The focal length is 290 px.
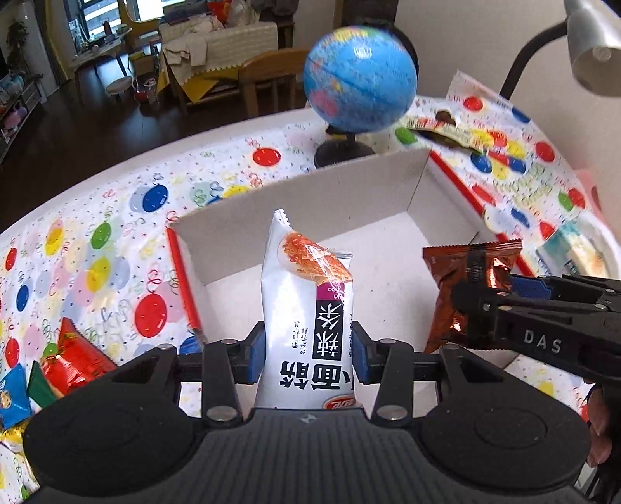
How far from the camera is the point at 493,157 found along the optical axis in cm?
42.9

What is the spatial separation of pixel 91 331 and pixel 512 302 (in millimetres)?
396

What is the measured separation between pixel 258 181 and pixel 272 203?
150mm

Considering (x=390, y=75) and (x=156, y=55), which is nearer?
(x=390, y=75)

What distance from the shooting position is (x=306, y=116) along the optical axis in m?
0.480

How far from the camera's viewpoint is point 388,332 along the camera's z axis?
28.8 cm

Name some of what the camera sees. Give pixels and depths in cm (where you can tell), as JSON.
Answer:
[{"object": "open white cardboard box", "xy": [311, 209], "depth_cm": 28.7}, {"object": "white noodle snack packet", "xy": [307, 306], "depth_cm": 13.9}, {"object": "Oreo packet", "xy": [462, 279], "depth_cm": 18.2}, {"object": "desk lamp", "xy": [590, 50]}, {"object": "blue globe", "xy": [359, 83], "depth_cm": 25.4}]

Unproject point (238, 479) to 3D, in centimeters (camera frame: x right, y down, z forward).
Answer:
(-1.2, 4.0, 4.0)

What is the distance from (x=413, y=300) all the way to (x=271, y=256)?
0.215 meters

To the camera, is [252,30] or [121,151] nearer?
[252,30]

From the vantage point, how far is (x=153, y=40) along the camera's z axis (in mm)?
2596

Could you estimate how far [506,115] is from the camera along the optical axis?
428mm

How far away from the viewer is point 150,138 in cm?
161.4

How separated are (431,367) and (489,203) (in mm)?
386

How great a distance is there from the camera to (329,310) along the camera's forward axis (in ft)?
0.450

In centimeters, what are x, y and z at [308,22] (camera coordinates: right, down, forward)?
(0.5, -157.7, 146.7)

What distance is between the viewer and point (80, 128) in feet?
5.789

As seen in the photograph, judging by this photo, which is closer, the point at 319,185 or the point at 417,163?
the point at 319,185
